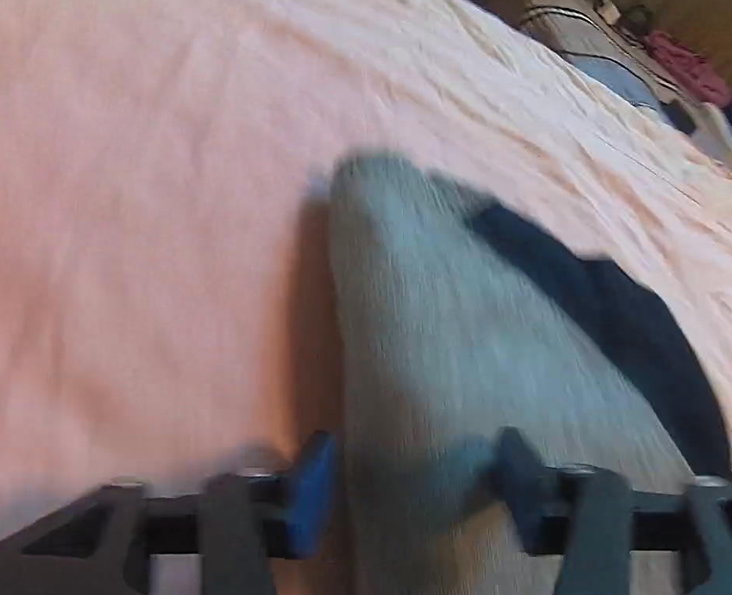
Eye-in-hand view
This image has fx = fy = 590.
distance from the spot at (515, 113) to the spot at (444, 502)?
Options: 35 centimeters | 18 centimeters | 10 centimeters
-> 35 centimeters
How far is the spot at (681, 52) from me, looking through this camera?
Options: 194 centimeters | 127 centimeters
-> 127 centimeters
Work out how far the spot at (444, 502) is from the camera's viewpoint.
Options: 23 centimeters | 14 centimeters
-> 14 centimeters
